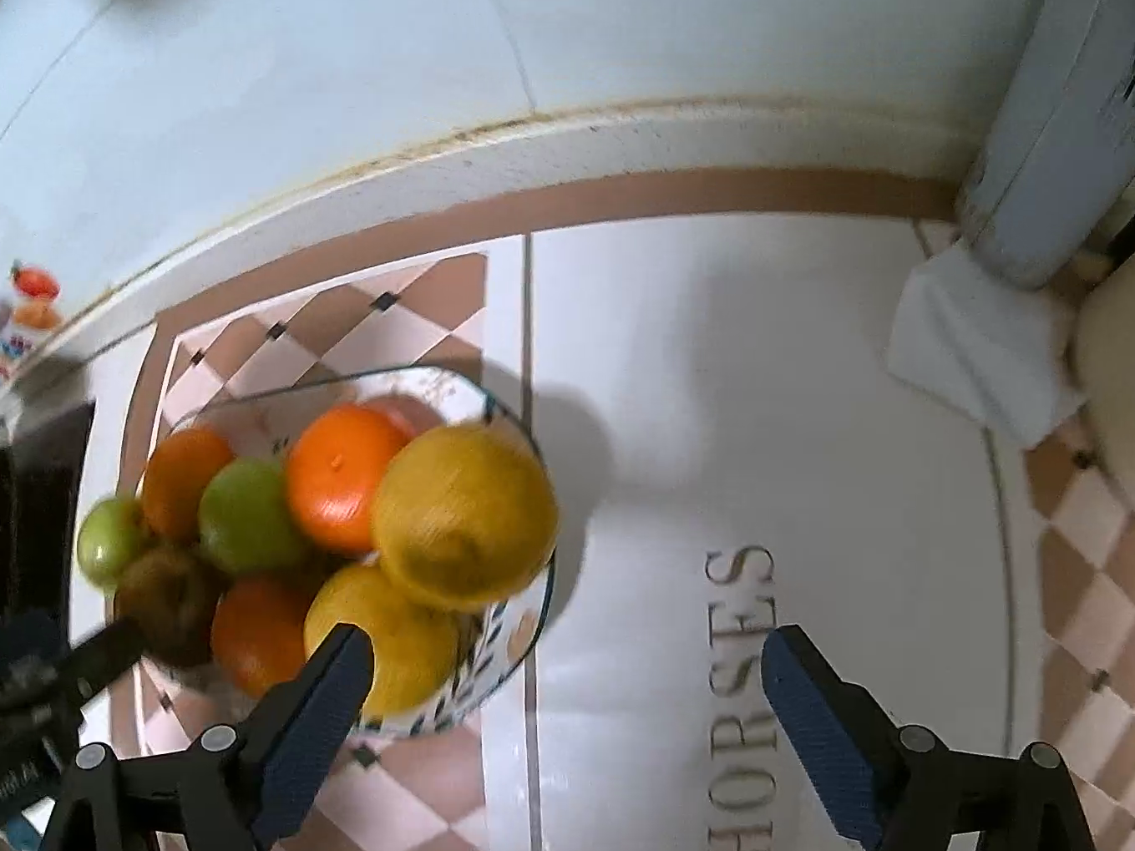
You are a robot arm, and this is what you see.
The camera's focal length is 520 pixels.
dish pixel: (524, 647)
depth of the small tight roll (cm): not in this picture
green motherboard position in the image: no green motherboard in view
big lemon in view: yes
